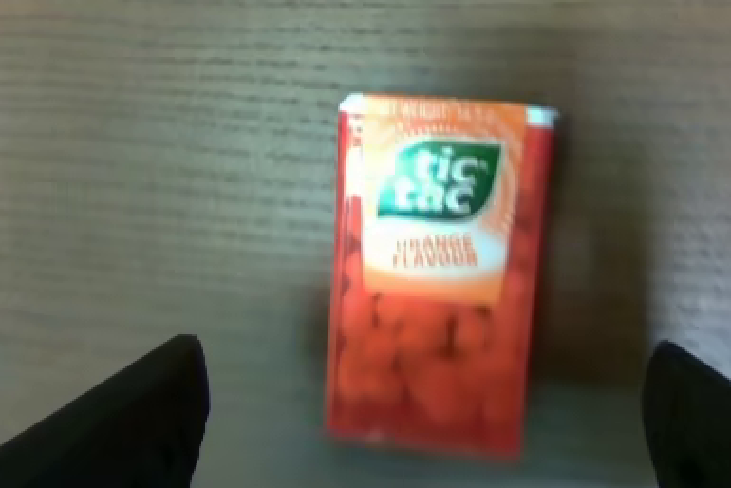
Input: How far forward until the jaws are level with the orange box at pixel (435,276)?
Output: 1.8 centimeters
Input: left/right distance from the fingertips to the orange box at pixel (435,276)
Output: right: 0.3 centimeters
